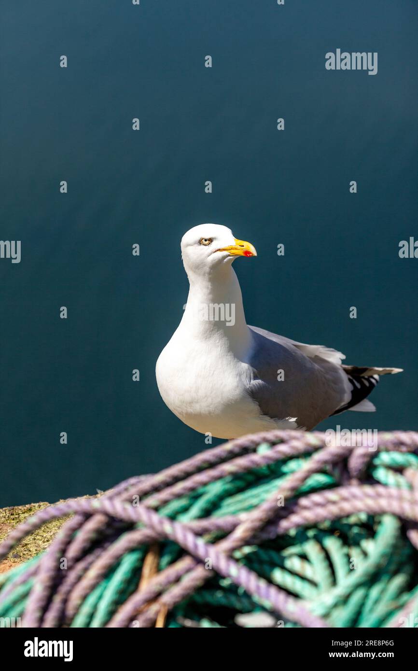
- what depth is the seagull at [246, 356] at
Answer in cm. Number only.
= 154.9
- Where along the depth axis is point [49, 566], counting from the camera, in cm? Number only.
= 85.6
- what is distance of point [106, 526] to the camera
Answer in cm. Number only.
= 86.3
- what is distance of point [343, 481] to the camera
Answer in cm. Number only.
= 85.9
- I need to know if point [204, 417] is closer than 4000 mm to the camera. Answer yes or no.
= yes
